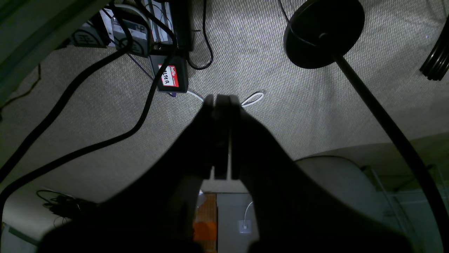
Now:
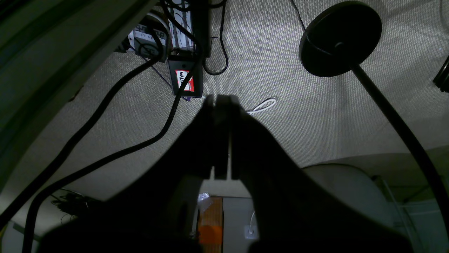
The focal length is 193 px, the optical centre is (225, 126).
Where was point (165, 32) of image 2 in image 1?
[145, 25]
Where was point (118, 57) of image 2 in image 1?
[99, 53]
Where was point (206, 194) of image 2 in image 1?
[200, 191]
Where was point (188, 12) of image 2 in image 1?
[166, 3]
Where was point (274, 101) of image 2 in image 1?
[262, 94]
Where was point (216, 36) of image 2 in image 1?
[199, 29]
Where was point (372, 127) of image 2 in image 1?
[360, 118]
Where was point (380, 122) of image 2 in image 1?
[368, 112]
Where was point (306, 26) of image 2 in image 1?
[289, 17]
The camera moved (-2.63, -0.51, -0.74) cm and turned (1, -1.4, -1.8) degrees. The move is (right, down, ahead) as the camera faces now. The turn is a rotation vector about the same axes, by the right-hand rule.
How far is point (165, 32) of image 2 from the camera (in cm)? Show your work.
Match in image 1: (145, 25)
Lens distortion: small
With the camera's turn undone = (145, 25) rotated by (-1, 1.4, 1.8) degrees = (154, 28)
Disparity in x = 154 - 165 = -11 px
Pixels from centre = 154 - 225 = -71 px
Depth = (focal length · move right - pixels from centre · move ahead) / disparity = (193 · (-2.63) - (-71) · (-0.74)) / (-11) = (-507.59 - 52.54) / (-11) = -560.13 / (-11) = 50.9 cm
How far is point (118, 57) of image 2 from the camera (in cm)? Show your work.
Match in image 1: (99, 53)
Lens distortion: small
With the camera's turn undone = (99, 53) rotated by (-1, 1.4, 1.8) degrees = (109, 54)
Disparity in x = 109 - 118 = -9 px, too small to triangulate
Depth ≈ 60.4 cm
